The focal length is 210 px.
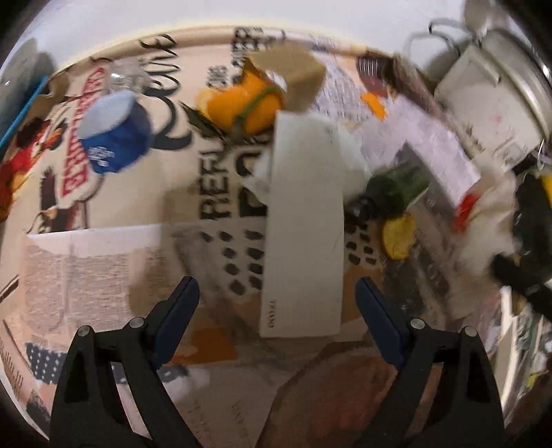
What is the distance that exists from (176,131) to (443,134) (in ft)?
1.372

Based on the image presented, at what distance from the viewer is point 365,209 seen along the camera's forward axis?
0.143 m

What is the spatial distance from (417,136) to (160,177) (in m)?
0.323

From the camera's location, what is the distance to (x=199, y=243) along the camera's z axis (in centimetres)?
13.7

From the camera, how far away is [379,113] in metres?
0.236

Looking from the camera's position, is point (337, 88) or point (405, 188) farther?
point (337, 88)

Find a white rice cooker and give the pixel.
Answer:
[490, 103]

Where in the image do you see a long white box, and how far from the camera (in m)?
[304,227], 0.129 m

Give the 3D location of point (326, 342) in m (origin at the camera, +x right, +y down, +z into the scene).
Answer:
(0.035, 0.084, 0.129)

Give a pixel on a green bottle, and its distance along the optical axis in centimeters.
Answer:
(397, 186), 14.3 centimeters

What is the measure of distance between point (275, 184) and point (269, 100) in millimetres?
67

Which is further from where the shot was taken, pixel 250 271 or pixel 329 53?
pixel 329 53

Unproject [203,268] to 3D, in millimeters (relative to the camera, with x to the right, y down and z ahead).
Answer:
(-48, 30, 132)

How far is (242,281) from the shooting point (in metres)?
0.134

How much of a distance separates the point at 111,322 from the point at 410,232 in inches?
9.93

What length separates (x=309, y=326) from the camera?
115 mm

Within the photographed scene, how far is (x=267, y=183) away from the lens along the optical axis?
145mm

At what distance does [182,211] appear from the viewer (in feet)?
0.465

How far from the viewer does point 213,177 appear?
155 millimetres

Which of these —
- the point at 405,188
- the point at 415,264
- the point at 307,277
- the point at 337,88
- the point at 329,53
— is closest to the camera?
the point at 307,277

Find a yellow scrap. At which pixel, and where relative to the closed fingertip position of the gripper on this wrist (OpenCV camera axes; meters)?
[398,238], offset (0.105, -0.021, 0.030)

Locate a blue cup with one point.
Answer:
(114, 138)

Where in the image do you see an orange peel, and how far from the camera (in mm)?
[242, 103], 137 mm
